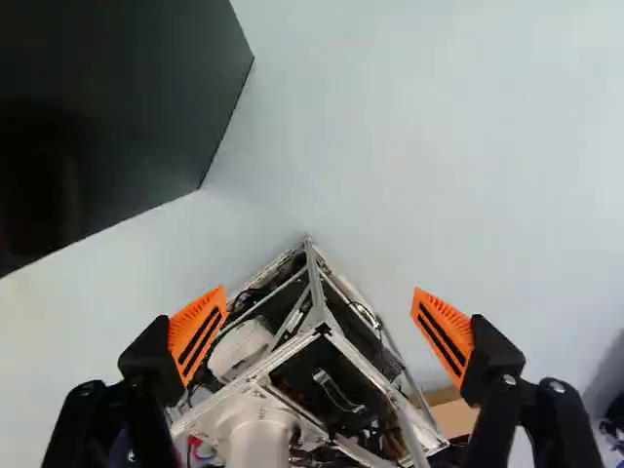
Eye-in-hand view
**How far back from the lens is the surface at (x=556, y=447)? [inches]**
Estimated at 3.1 in.

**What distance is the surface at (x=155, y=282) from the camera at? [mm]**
Close to 916 mm.

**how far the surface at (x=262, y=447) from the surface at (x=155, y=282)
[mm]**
Best guess: 771 mm.

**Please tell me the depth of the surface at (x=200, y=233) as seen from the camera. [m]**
It's about 0.870 m away.

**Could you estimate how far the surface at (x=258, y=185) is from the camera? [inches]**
33.0 in from the camera.

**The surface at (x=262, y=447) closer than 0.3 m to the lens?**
no

